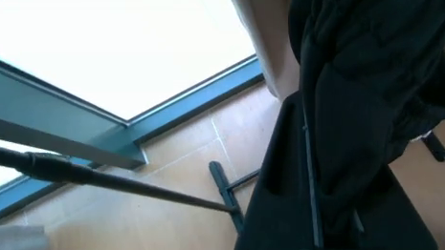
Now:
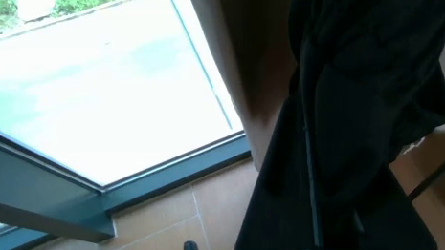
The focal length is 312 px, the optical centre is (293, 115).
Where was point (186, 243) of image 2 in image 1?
[210, 163]
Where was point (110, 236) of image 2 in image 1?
[142, 163]
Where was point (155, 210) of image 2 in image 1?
[179, 137]
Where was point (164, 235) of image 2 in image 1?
[190, 158]
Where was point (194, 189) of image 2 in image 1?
[212, 115]
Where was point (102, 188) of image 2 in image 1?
[127, 121]
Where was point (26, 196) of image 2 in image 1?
[61, 126]
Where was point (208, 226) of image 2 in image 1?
[229, 147]
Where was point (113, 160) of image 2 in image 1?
[132, 93]
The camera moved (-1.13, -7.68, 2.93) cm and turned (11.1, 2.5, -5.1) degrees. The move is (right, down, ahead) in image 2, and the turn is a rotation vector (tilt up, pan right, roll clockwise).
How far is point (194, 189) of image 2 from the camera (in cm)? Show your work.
In image 1: (212, 115)
Lens distortion: small
Corrected for the turn = (212, 115) rotated by (-11.1, -2.5, 5.1) degrees = (193, 168)
Disparity in y = 168 - 189 = -21 px
Pixels from centre = 168 - 115 = 53 px
Depth = (focal length × move down - pixels from centre × move ahead) / disparity = (312 × (-7.68) - 53 × 2.93) / (-21) = (-2396.16 - 155.29) / (-21) = -2551.45 / (-21) = 121.5 cm
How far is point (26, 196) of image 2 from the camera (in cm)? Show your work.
In image 1: (61, 126)
Lens distortion: too large to triangulate
Estimated depth ≈ 80.9 cm
